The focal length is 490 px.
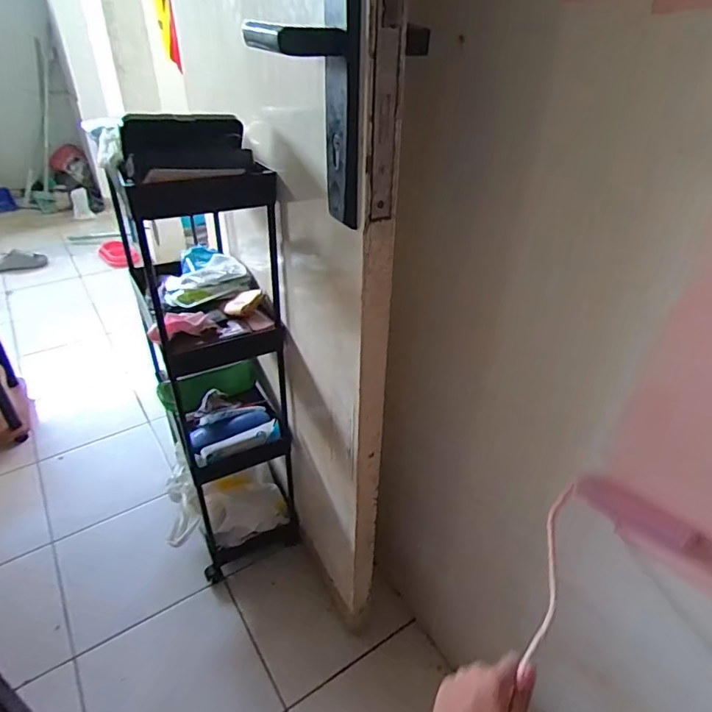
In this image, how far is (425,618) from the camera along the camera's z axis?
0.976 metres

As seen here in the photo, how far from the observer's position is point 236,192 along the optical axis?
0.721 m

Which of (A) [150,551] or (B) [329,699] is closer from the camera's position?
(B) [329,699]

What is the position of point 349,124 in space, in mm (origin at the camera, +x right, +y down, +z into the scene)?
(-6, -217, 464)

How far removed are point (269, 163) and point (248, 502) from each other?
2.263ft

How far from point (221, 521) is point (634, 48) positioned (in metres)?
1.020

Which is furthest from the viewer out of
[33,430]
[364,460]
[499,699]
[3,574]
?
[33,430]

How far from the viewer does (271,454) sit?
999mm

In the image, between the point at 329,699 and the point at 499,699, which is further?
the point at 329,699

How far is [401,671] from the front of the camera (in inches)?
37.14

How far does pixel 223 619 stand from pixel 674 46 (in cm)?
116.3

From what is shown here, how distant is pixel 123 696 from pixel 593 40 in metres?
1.253

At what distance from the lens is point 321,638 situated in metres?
1.003

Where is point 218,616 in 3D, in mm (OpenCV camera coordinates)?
(-292, 553, 1050)

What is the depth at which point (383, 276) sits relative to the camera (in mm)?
544

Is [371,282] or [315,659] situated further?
[315,659]

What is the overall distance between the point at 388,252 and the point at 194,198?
1.012ft

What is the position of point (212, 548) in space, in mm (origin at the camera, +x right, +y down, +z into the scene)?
(-313, 419, 1075)

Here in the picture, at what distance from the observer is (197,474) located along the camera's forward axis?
0.910 meters

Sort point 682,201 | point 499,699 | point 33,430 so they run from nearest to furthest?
1. point 682,201
2. point 499,699
3. point 33,430

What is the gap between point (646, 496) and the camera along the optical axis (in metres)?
0.491

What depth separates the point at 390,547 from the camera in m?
1.023

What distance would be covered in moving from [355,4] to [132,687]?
1.177 m
